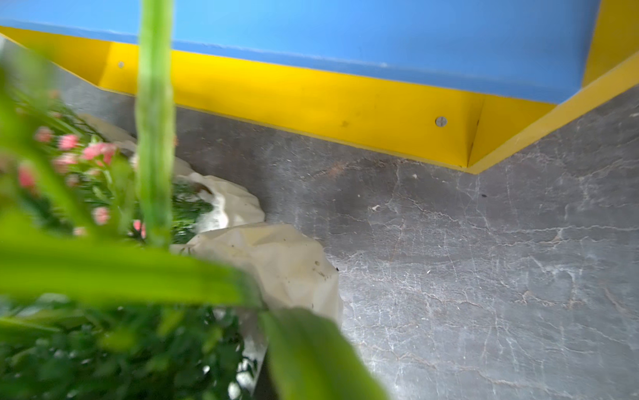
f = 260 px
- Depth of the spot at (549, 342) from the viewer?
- 233 millimeters
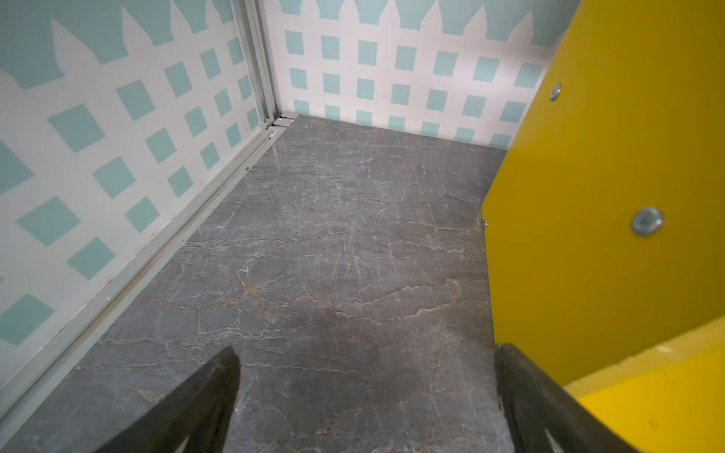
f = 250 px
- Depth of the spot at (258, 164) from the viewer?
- 337 millimeters
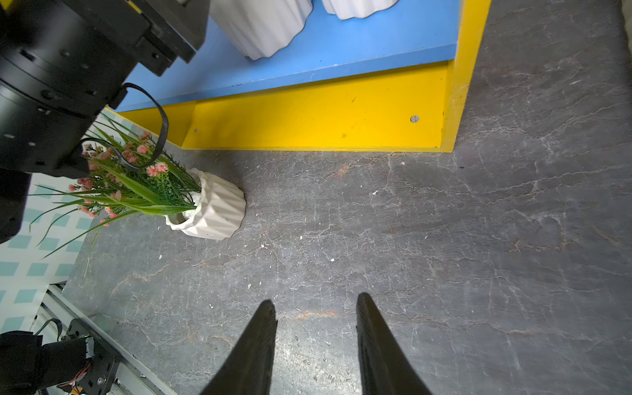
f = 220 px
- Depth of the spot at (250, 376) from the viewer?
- 69 millimeters
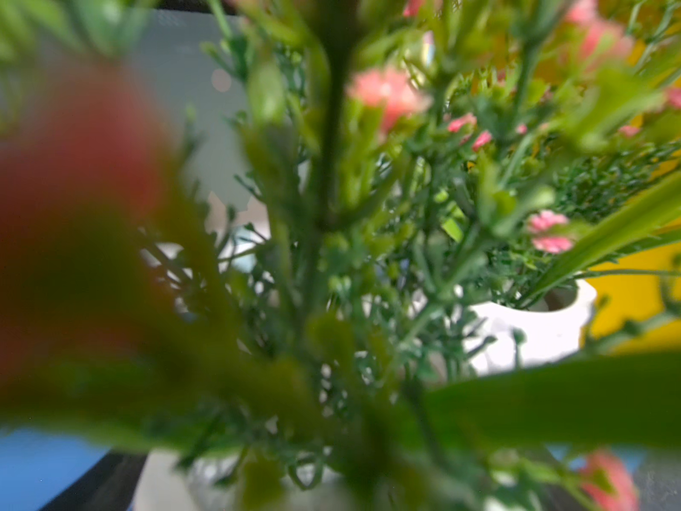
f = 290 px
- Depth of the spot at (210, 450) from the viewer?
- 76 millimeters
